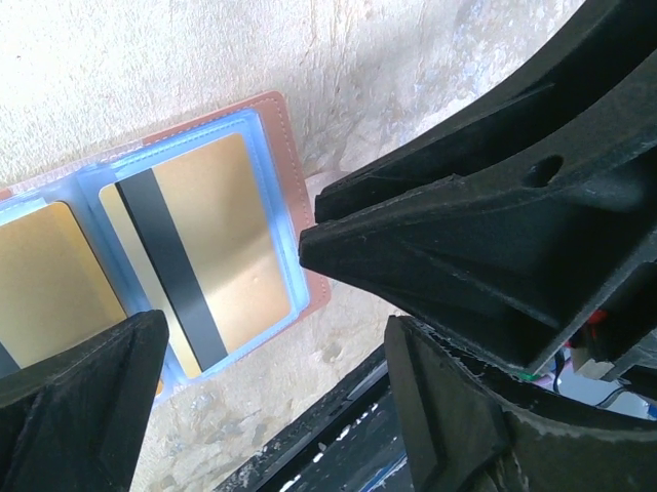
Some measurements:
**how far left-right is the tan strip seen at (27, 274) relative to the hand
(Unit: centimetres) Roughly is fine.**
left: 8 cm

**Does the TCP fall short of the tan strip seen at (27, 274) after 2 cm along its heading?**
no

